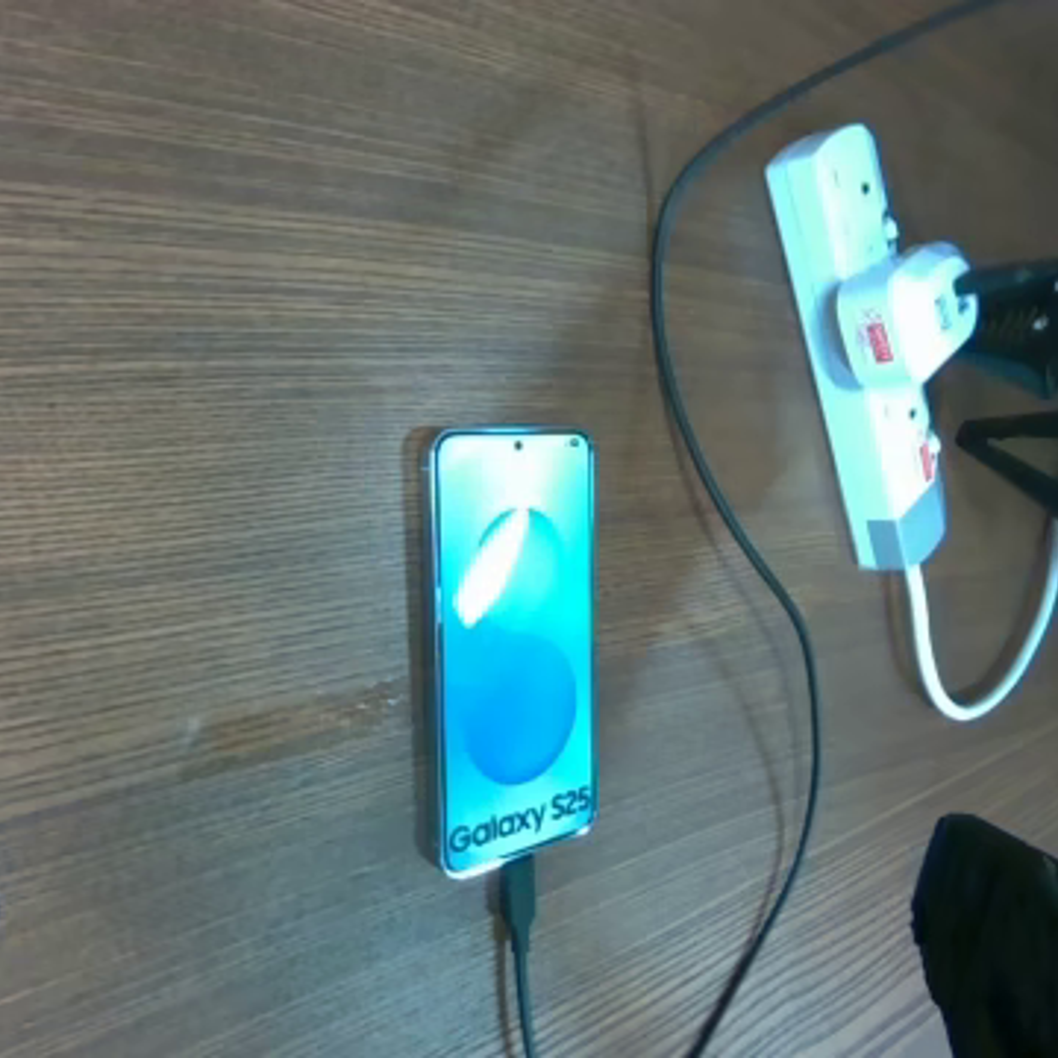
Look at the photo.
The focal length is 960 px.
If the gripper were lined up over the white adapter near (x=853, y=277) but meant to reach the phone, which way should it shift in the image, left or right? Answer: Left
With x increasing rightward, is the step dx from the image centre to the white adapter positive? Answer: Yes
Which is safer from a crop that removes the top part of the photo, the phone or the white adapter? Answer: The phone
